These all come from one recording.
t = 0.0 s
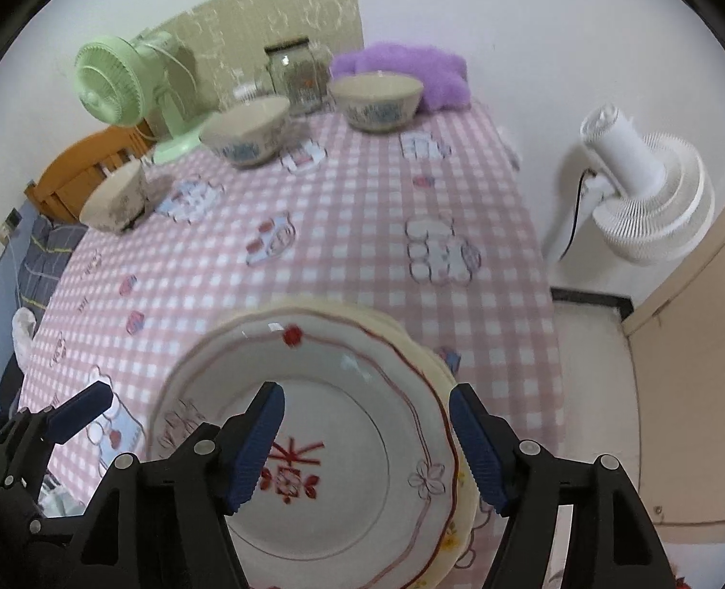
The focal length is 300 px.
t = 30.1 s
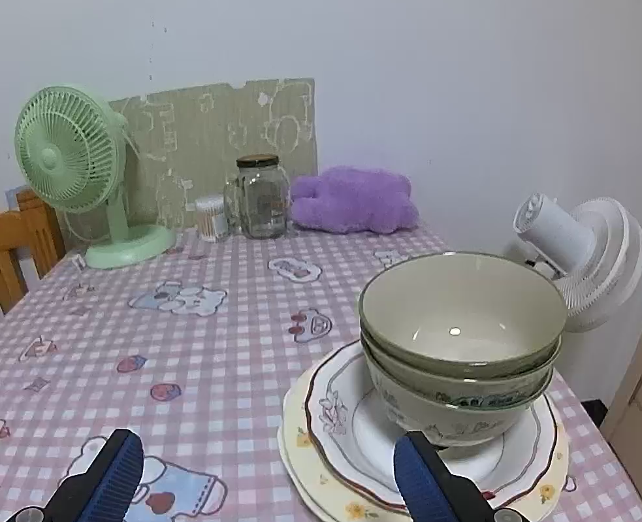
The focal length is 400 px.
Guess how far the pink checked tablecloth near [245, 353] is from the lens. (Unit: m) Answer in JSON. {"estimate_m": 0.389}
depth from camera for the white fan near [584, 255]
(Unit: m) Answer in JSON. {"estimate_m": 0.653}
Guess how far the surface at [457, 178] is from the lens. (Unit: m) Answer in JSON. {"estimate_m": 0.800}
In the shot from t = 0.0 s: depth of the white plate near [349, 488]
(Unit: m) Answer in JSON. {"estimate_m": 0.136}
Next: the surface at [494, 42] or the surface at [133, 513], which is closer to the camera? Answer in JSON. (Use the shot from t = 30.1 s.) {"estimate": "surface at [133, 513]"}
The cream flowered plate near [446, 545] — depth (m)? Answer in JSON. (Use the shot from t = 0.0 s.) {"estimate_m": 0.096}
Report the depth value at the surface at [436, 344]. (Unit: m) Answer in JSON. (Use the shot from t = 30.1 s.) {"estimate_m": 0.253}
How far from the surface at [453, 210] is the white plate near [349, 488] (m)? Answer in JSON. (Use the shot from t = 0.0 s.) {"estimate_m": 0.251}
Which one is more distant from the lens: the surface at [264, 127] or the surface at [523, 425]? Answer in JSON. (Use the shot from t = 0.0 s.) {"estimate": "surface at [264, 127]"}
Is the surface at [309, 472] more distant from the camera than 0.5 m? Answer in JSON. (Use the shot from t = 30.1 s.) {"estimate": false}
